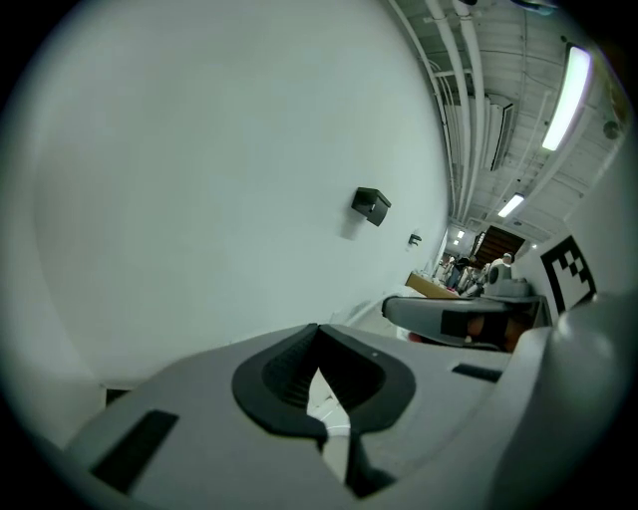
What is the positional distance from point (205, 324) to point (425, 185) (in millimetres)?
1936

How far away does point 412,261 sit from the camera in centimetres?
190.7

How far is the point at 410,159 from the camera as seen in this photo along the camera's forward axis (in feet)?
2.909

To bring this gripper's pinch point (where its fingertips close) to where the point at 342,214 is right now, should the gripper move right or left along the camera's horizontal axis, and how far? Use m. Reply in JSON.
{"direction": "right", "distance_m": 0.094}

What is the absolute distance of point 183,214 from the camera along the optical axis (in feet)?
0.930

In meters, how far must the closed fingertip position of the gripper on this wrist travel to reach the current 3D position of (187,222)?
0.398

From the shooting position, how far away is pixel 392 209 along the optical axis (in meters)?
0.933

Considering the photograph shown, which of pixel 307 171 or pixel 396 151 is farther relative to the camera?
pixel 396 151

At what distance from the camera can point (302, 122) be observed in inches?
14.64

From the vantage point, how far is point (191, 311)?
365mm

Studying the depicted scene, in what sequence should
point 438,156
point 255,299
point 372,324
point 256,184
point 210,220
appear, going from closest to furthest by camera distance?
1. point 210,220
2. point 256,184
3. point 255,299
4. point 372,324
5. point 438,156

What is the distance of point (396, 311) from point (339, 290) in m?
0.760

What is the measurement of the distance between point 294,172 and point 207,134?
25.9 centimetres

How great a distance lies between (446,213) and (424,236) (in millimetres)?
2107

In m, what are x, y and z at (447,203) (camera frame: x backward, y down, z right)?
(-2.769, -1.142, 2.957)

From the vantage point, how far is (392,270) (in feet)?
4.590

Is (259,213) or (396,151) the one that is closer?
(259,213)

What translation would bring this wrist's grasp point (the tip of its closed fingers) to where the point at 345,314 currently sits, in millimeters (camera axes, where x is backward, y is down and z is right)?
(-939, 397, 186)

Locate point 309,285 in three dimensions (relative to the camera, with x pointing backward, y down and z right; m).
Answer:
(-0.671, 0.147, -0.043)

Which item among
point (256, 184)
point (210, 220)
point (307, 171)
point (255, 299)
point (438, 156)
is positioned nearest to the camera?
point (210, 220)

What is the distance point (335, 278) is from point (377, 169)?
1.990 ft

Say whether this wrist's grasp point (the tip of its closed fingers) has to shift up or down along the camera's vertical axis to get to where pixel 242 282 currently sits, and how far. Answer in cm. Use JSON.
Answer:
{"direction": "down", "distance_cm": 4.2}

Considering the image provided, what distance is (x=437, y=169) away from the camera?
1445mm

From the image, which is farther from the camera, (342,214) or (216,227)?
(342,214)

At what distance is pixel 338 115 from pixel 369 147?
22.5cm

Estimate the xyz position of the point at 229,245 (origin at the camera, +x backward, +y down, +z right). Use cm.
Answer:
(-38.8, -2.1, -25.1)

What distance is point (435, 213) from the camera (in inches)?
79.43
